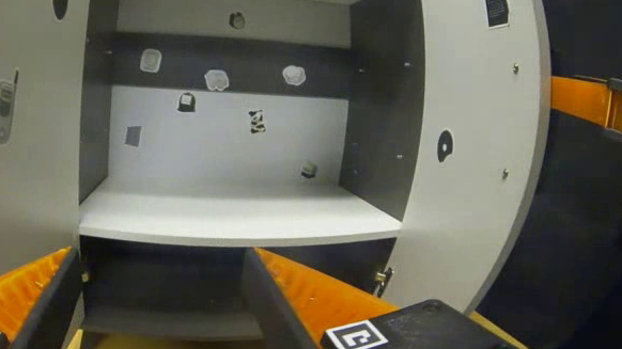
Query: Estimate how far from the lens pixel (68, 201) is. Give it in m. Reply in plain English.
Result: It's 0.303 m away.
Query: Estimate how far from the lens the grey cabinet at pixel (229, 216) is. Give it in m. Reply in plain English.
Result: It's 0.475 m away.
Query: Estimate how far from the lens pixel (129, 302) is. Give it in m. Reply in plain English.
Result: It's 0.455 m away.
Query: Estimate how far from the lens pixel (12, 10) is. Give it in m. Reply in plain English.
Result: It's 0.132 m away.
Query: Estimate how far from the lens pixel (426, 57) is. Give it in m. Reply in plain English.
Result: It's 0.441 m away.
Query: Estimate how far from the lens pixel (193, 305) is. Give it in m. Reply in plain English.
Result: It's 0.495 m away.
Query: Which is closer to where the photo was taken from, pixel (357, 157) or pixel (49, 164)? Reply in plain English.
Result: The nearer one is pixel (49, 164).
